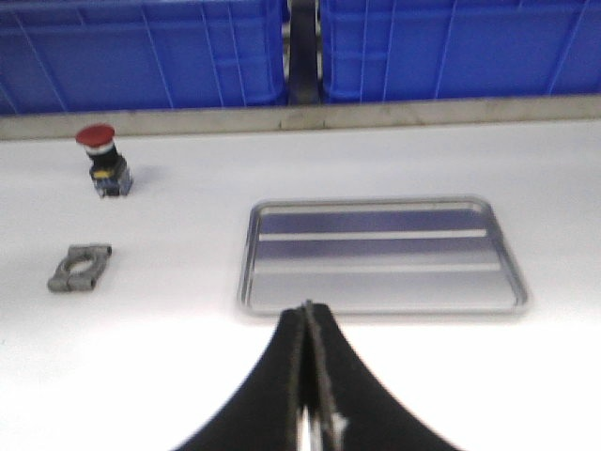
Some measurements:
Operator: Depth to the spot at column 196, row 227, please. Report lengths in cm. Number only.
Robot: 46.7
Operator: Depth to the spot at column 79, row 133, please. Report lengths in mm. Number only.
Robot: 475
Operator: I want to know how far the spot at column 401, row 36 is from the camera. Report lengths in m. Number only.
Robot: 0.522
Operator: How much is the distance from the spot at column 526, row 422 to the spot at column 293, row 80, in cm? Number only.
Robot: 47.8
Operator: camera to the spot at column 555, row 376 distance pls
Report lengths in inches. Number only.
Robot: 12.9
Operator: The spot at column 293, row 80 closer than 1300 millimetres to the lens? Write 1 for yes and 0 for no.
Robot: 1
